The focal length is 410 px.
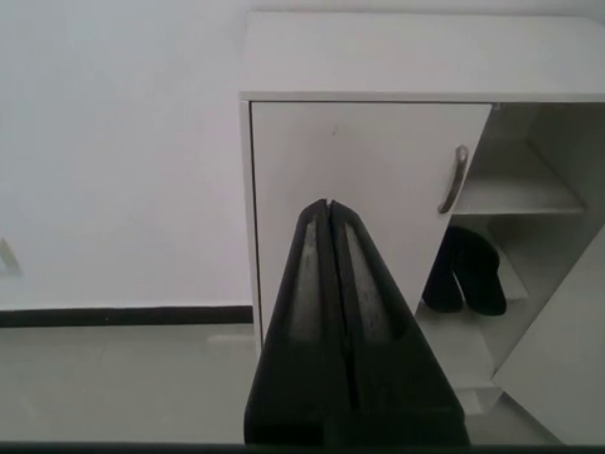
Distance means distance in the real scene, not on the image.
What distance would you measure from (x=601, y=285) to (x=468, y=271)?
23.8 centimetres

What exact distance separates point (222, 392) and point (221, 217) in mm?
468

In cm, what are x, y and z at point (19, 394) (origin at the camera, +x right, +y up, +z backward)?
(-72.2, -42.6, -102.6)

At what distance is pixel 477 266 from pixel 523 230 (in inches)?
4.89

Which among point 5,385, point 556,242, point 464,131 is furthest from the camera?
point 5,385

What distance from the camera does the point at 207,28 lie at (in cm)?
68.2

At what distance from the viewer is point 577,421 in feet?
2.66

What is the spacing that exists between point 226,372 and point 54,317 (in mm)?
502

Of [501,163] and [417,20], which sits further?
[501,163]

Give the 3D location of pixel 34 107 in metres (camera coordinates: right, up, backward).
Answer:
(-0.490, 0.218, -0.744)

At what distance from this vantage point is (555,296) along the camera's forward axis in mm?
751

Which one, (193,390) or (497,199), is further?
(193,390)

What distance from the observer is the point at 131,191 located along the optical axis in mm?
878

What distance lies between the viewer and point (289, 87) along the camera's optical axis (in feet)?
1.43

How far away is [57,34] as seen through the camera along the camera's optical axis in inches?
26.34

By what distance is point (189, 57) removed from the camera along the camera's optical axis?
70.8 cm

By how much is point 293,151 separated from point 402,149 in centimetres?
13.0

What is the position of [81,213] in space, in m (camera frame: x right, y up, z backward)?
(-0.492, 0.029, -0.907)

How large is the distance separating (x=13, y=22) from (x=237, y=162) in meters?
0.43

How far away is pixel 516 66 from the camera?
1.684 feet

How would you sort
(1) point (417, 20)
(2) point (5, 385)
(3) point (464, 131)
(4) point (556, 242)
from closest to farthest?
(3) point (464, 131) < (1) point (417, 20) < (4) point (556, 242) < (2) point (5, 385)

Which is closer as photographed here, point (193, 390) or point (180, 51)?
point (180, 51)

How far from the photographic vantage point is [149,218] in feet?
3.05
